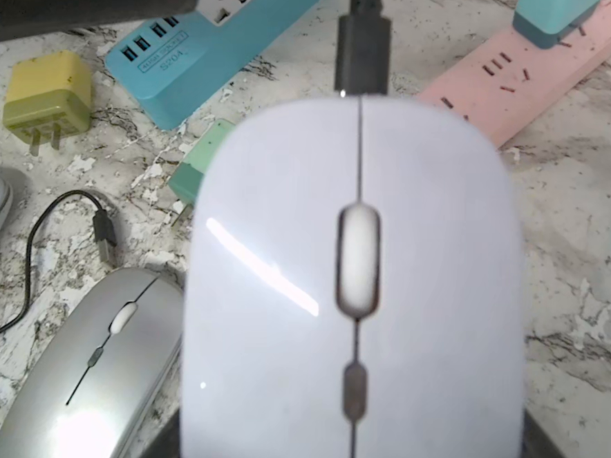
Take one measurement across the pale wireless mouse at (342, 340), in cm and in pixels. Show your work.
Physical size ≈ 5.1 cm
Opposite edges: (183, 340), (523, 340)
Size in the image = 523 − 183 = 340 px
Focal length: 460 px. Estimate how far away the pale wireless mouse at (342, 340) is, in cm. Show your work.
Distance from the camera = focal length × physical size / size in the image = 460 × 5.1 / 340 = 6.9 cm
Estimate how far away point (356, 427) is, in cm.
6.7
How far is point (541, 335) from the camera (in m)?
0.22
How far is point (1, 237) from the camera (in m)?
0.27
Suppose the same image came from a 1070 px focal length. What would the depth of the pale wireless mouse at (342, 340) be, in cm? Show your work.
Distance from the camera = focal length × physical size / size in the image = 1070 × 5.1 / 340 = 16.1 cm
